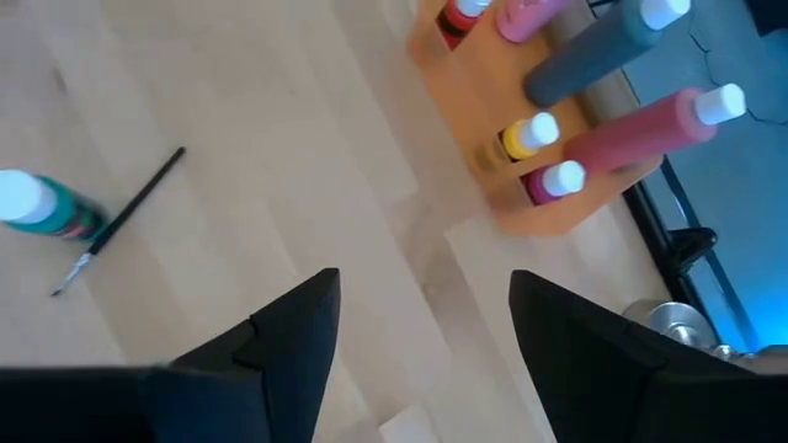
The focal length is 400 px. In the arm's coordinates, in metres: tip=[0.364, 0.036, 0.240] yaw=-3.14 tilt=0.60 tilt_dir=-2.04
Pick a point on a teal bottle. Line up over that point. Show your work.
Teal bottle: at (44, 209)
Going straight down, the gripper lands at: (316, 287)
Offset right in the image ≈ -0.162 m
Offset up in the image ≈ 0.040 m
Image right, in the arm's axes = (cos(yaw), sin(yaw)) = (cos(-3.14), sin(-3.14)) = (-1.000, -0.002)
Image up, in the arm's axes = (-sin(yaw), cos(yaw)) = (0.002, -1.000)
Move = offset right × image right + offset up × image up = -0.162 × (-1.000, -0.002) + 0.040 × (0.002, -1.000) = (0.162, -0.040) m
Goal = tip + move = (0.364, 0.036) + (0.162, -0.040) = (0.526, -0.004) m
Distance to move = √(0.162² + (-0.040)²) = 0.167 m
Lined up before the move (within 0.02 m)? 0.167 ≥ 0.02, so no
